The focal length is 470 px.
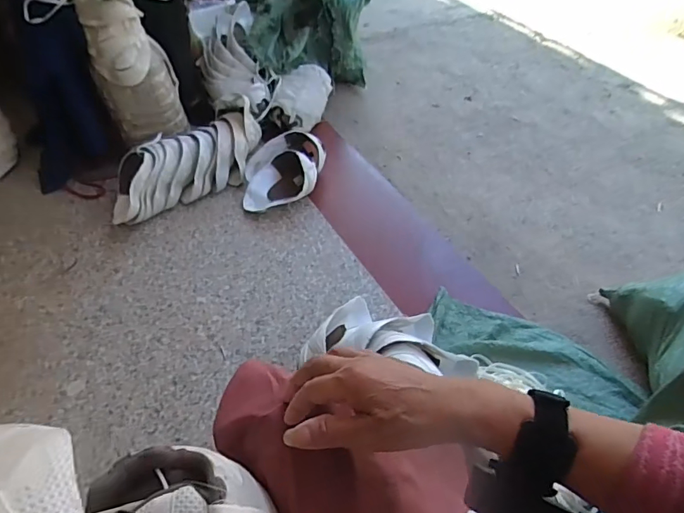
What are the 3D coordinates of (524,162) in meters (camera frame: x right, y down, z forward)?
(0.611, -0.314, 1.536)

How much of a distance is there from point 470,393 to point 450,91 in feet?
5.807

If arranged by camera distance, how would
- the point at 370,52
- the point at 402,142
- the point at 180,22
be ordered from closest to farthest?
the point at 180,22 → the point at 402,142 → the point at 370,52

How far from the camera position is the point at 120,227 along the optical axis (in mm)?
1242

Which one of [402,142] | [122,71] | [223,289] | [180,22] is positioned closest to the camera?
[223,289]

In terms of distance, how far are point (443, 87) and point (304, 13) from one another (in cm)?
62.5

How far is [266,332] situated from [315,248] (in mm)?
259

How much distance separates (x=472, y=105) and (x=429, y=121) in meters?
0.251

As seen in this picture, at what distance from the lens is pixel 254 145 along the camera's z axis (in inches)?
55.30

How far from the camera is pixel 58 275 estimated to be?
115.5 cm

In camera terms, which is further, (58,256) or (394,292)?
(394,292)

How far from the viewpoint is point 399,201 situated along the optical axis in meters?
1.327

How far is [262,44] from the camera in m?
1.602

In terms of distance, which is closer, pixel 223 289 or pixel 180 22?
pixel 223 289

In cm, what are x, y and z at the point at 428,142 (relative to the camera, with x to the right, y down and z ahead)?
(29.7, -38.8, 159.1)

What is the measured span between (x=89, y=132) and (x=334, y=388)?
1313 mm

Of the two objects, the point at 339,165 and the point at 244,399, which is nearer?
the point at 244,399

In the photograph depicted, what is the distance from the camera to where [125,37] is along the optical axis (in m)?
1.194

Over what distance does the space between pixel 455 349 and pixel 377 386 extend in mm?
641

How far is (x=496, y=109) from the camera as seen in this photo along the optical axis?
180.6 cm

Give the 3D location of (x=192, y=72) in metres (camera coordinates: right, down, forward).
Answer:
(-0.482, -0.599, 1.568)

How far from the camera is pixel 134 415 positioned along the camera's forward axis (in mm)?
906

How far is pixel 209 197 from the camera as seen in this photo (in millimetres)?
1318
